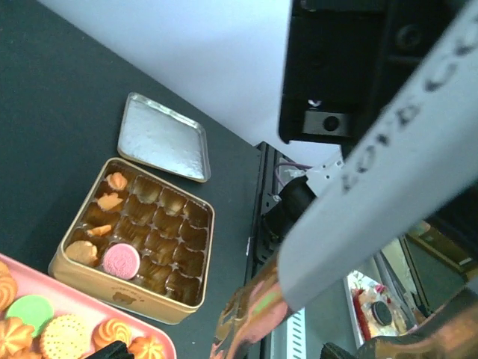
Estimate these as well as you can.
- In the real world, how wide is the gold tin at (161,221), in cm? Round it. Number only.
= 18
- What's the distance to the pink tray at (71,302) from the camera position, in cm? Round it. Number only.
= 36
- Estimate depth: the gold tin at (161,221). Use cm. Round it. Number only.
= 47
